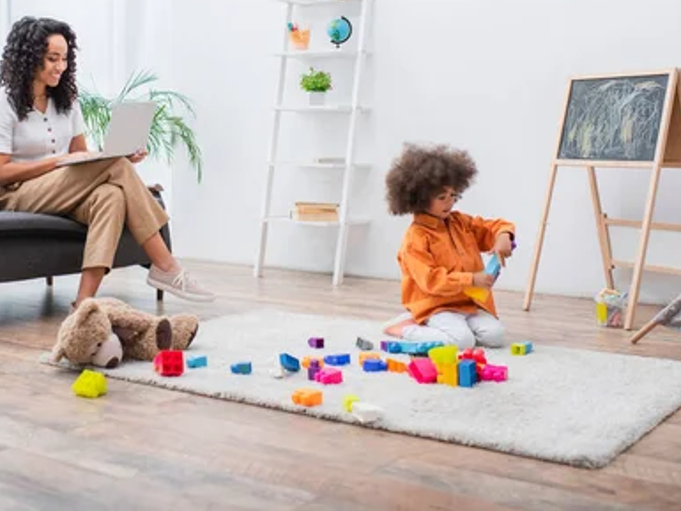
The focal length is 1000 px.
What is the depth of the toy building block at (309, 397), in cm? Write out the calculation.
Edges: (291, 397), (322, 397)
True size: about 7.1 cm
Size in the image = 322 - 291 = 31 px
Depth = focal length * true size / size in the image = 1000 * 7.1 / 31 = 229.0 cm
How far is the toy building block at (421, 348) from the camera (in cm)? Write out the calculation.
Edges: (398, 343), (444, 343)
True size: about 13.0 cm
Size in the image = 444 - 398 = 46 px
Depth = focal length * true size / size in the image = 1000 * 13.0 / 46 = 282.6 cm
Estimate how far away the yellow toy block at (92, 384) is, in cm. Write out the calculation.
Edges: (71, 385), (107, 385)
True size: about 8.5 cm
Size in the image = 107 - 71 = 36 px
Depth = focal length * true size / size in the image = 1000 * 8.5 / 36 = 236.1 cm
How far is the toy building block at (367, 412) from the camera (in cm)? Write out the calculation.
Edges: (351, 409), (382, 416)
True size: about 6.7 cm
Size in the image = sqrt((382 - 351)^2 + (416 - 409)^2) = 32 px
Depth = focal length * true size / size in the image = 1000 * 6.7 / 32 = 209.4 cm
